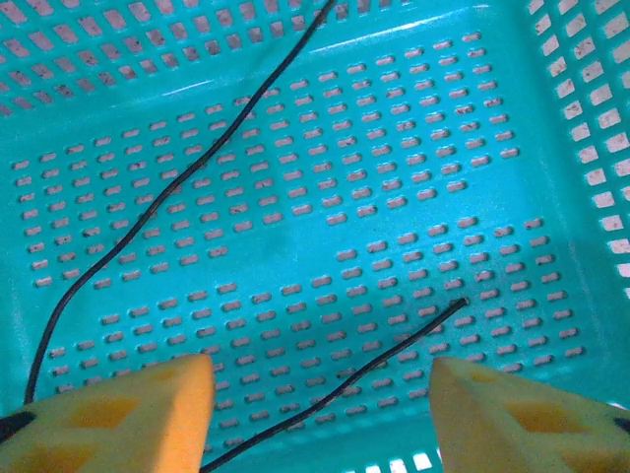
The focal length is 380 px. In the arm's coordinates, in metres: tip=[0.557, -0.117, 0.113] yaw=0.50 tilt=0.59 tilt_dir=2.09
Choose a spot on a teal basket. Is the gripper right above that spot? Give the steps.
Teal basket: at (436, 158)
Where the gripper would land: (324, 330)
Error right in the picture ~ 0.056 m
Error up in the picture ~ 0.083 m
Picture right, in the arm's axes = (cos(yaw), sin(yaw)) = (cos(0.50), sin(0.50)) = (0.878, 0.479)
Picture up, in the arm's axes = (-sin(yaw), cos(yaw)) = (-0.479, 0.878)
Move = error right * picture right + error up * picture up = 0.056 * (0.878, 0.479) + 0.083 * (-0.479, 0.878) = (0.009, 0.100) m
Target = tip + move = (0.557, -0.117) + (0.009, 0.100) = (0.566, -0.017) m
Distance to move = sqrt(0.009**2 + 0.100**2) = 0.100 m
Lined up (within 0.02 m)? 0.100 >= 0.02, so no
